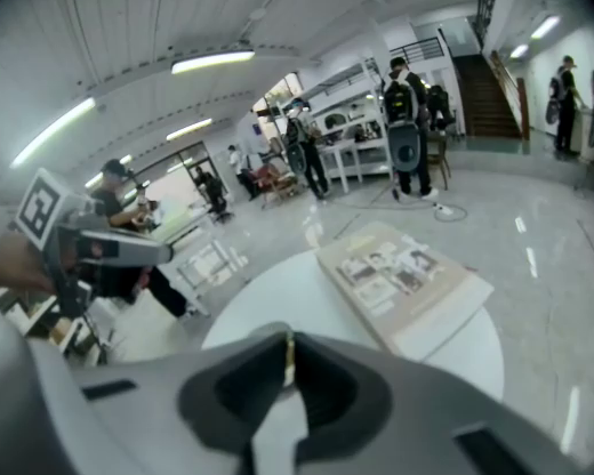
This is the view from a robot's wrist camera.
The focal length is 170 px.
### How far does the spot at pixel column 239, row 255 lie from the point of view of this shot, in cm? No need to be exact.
Around 225 cm.

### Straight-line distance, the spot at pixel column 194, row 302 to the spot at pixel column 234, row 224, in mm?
Around 2615 mm.

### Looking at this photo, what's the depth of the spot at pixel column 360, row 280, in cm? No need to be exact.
Around 26 cm.

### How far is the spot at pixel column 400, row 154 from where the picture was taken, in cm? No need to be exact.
Around 152 cm.

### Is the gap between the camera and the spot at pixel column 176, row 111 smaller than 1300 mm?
No.

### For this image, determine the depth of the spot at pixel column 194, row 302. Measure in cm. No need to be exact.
Around 124 cm.

